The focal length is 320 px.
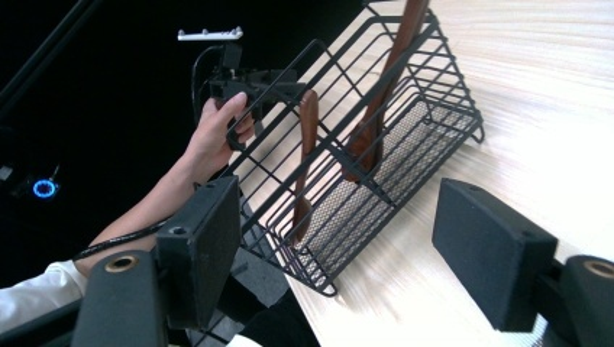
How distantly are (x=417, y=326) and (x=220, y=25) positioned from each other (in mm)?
1070

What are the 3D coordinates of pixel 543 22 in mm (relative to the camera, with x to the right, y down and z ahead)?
(236, -150, 310)

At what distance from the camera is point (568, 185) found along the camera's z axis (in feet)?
0.715

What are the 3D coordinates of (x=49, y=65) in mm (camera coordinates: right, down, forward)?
(-734, -308, 894)

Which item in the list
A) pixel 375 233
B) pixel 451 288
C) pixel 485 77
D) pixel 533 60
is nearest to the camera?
pixel 451 288

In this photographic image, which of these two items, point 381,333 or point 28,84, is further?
point 28,84

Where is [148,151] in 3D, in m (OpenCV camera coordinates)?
(-0.569, -0.080, 1.130)

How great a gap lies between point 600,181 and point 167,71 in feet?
3.625

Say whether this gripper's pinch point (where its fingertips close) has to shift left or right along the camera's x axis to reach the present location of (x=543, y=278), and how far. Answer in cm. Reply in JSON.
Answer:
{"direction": "right", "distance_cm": 3.9}

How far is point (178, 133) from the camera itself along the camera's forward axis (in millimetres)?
1142

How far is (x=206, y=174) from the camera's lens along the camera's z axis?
1.529ft

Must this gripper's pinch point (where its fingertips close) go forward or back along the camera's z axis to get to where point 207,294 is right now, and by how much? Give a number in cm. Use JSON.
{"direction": "back", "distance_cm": 3.8}

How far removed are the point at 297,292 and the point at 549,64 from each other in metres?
0.317

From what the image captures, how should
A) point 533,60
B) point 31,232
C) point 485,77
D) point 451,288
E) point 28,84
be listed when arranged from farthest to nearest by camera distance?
point 31,232 → point 28,84 → point 485,77 → point 533,60 → point 451,288

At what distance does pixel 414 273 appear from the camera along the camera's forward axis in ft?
0.829

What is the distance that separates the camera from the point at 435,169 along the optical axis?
0.258 meters

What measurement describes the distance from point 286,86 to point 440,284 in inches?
11.48

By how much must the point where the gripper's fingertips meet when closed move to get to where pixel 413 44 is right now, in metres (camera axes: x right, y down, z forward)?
(0.059, -0.089, 0.086)

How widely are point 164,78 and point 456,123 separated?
3.299 feet

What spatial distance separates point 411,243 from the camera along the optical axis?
269 millimetres

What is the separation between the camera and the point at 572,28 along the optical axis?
0.938 ft

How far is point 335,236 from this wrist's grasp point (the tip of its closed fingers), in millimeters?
218

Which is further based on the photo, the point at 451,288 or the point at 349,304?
the point at 349,304

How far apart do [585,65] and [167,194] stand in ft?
1.594

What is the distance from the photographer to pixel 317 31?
45.19 inches

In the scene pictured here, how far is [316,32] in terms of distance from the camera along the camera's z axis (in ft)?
3.769

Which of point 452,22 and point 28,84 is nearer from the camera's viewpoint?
point 452,22
